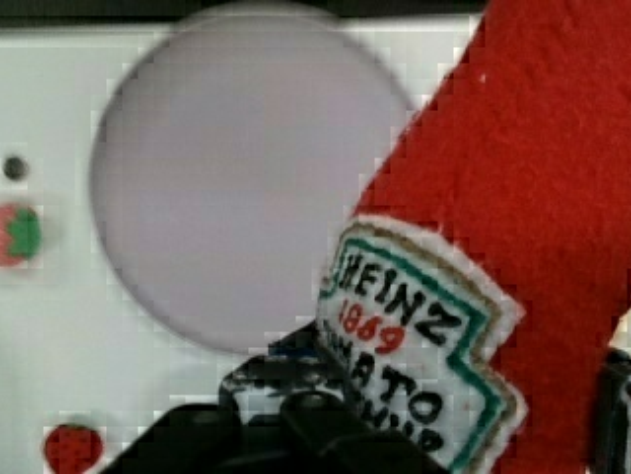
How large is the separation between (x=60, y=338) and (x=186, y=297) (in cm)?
9.5

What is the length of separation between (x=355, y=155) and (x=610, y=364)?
317 mm

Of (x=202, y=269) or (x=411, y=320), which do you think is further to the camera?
(x=202, y=269)

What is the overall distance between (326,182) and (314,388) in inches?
12.92

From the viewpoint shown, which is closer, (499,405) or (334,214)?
(499,405)

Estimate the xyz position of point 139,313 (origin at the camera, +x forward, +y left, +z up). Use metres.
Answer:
(0.439, 0.127, -0.055)

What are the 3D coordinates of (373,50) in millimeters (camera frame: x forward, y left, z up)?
(432, -41, 133)

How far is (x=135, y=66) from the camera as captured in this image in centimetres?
43.0

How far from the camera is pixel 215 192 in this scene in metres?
0.436

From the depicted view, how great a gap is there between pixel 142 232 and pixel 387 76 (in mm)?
207

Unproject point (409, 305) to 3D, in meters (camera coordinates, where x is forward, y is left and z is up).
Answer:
(0.115, -0.018, -0.013)

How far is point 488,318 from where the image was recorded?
110mm

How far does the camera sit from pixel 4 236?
1.411 feet

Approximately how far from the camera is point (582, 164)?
11.0cm

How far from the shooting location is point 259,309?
1.442ft

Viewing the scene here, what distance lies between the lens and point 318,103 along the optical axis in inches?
17.03

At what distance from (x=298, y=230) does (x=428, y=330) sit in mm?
326

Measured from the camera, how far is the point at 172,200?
0.435 metres

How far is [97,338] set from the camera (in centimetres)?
43.9

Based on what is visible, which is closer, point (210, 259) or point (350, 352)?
point (350, 352)

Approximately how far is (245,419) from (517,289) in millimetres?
54
